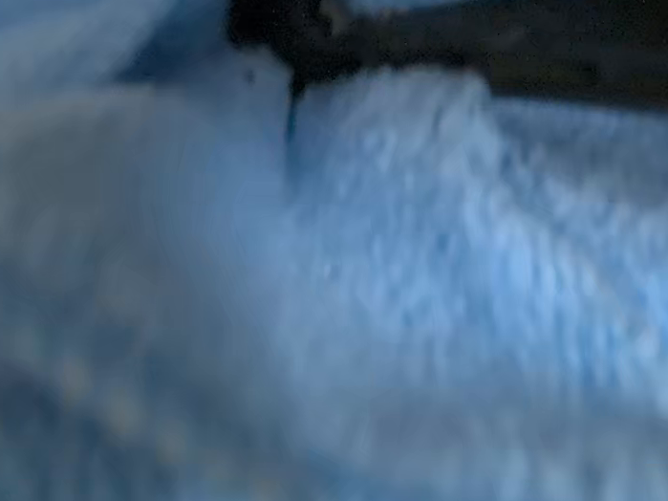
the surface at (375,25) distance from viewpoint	6.8 centimetres
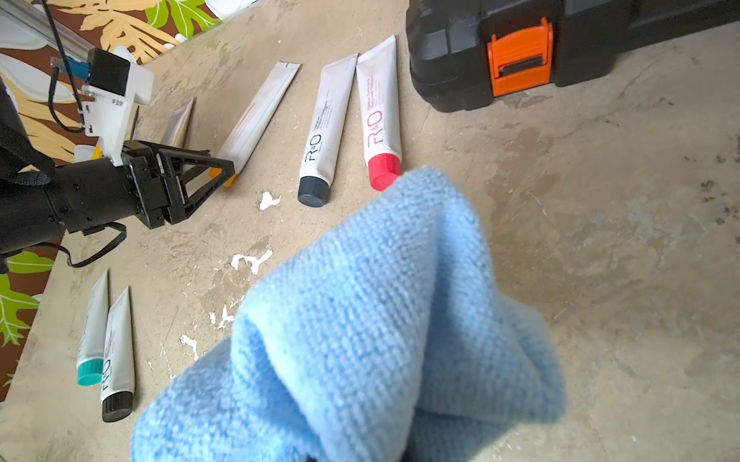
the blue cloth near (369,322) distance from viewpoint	6.7 centimetres
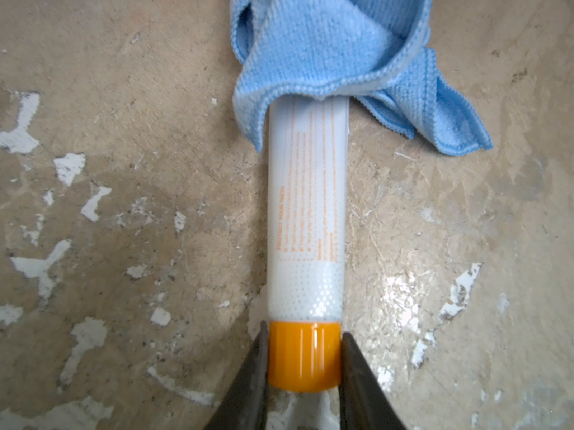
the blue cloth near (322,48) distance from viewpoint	9.2 centimetres
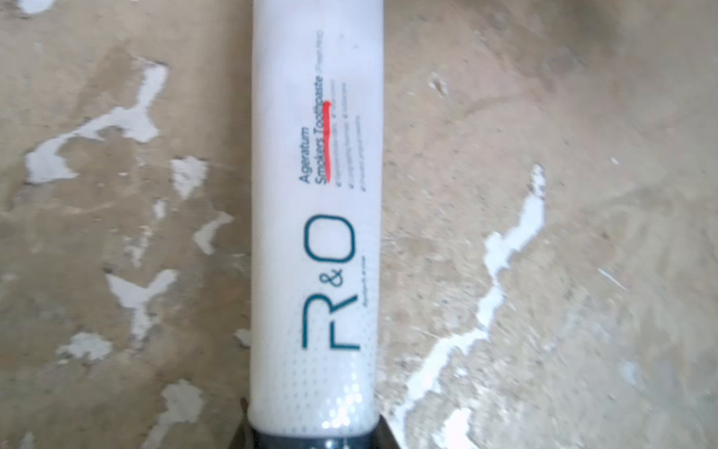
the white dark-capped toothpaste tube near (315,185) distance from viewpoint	9.9 centimetres
